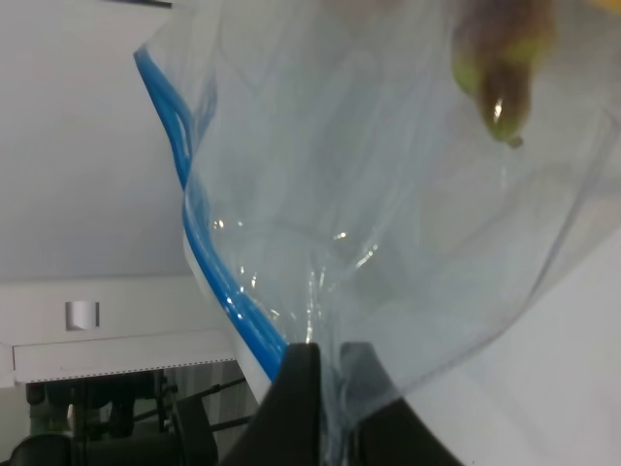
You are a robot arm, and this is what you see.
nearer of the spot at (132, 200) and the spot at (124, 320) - The spot at (132, 200).
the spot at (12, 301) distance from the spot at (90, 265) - 20.6 cm.
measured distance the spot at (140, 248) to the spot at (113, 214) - 11.1 cm.
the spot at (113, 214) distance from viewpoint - 99.2 cm.
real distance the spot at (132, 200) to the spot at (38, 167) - 14.9 cm.
